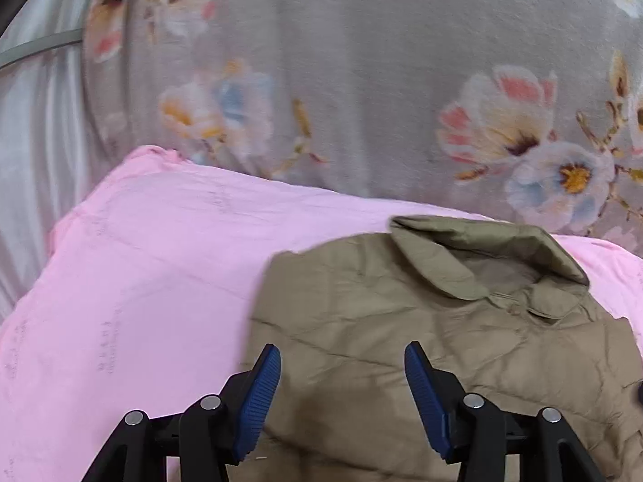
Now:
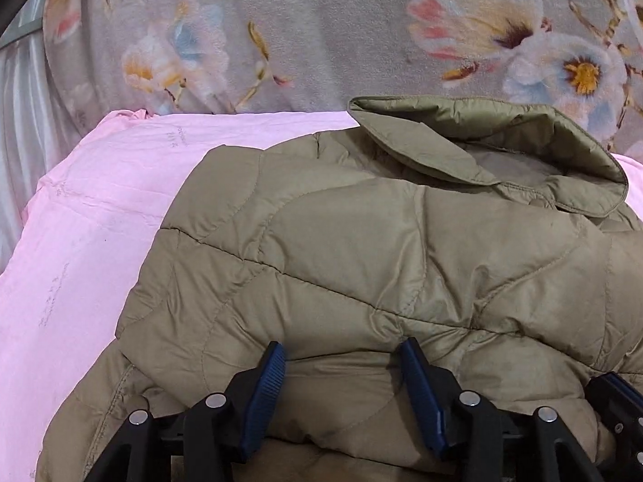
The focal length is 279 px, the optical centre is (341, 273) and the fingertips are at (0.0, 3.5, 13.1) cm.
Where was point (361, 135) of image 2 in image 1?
[393, 244]
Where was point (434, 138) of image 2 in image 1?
[449, 263]
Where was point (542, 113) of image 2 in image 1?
[531, 235]
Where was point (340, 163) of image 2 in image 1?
[380, 275]
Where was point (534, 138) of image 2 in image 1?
[522, 250]
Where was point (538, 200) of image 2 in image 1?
[515, 306]
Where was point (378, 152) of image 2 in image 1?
[406, 264]
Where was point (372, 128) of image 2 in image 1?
[406, 250]
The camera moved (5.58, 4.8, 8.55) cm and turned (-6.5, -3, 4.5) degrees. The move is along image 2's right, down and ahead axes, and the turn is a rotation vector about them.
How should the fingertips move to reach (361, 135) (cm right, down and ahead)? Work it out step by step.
Match in image 1: (393, 244)
Lens distortion: too large to triangulate
Depth by eye ≈ 22.3 cm
Right of the camera ≈ 1.8 cm
Down from the camera ≈ -12.1 cm
Offset = (right, down, depth) - fingertips = (1.8, -12.1, 22.3) - (0.0, 3.5, 13.1) = (1.8, -15.6, 9.2) cm
Would closing now pinch that exact spot? no
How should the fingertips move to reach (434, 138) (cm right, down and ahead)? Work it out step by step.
Match in image 1: (449, 263)
Lens distortion: too large to triangulate
Depth by eye ≈ 18.0 cm
Right of the camera ≈ 6.8 cm
Down from the camera ≈ -10.0 cm
Offset = (right, down, depth) - fingertips = (6.8, -10.0, 18.0) - (0.0, 3.5, 13.1) = (6.8, -13.5, 4.9) cm
Would closing now pinch that exact spot? no
